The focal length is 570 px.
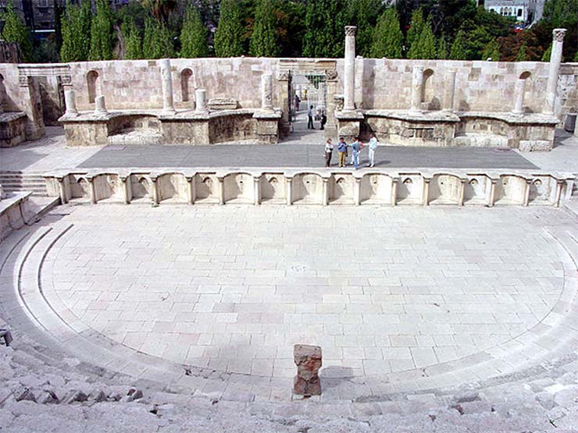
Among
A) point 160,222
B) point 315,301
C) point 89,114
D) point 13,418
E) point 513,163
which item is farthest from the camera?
point 89,114

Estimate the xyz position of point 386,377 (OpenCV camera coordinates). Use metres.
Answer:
(1.37, 2.27, 8.01)

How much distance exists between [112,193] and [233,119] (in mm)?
8016

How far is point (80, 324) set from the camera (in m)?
9.45

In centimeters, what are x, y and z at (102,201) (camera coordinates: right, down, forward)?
(-515, -41, 1566)

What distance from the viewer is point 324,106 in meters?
27.7

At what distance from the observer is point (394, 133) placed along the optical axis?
72.9 ft

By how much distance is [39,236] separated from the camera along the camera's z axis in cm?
1310

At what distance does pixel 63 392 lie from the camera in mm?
5980

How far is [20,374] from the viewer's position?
6430 mm

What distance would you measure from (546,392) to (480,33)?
158 ft

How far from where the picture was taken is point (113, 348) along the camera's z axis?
8750mm

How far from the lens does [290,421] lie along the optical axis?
17.9 ft

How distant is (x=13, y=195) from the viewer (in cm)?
1398

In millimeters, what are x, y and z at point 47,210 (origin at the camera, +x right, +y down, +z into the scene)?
(-6357, -164, 14906)

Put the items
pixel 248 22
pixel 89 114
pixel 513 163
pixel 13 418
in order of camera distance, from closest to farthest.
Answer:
1. pixel 13 418
2. pixel 513 163
3. pixel 89 114
4. pixel 248 22

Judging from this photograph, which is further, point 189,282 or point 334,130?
point 334,130

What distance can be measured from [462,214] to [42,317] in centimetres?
1013

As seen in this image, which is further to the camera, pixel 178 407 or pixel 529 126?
pixel 529 126

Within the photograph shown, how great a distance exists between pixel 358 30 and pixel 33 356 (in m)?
40.1

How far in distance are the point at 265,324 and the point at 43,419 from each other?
4.74 m

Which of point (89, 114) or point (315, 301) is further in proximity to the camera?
point (89, 114)

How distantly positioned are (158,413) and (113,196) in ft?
37.0
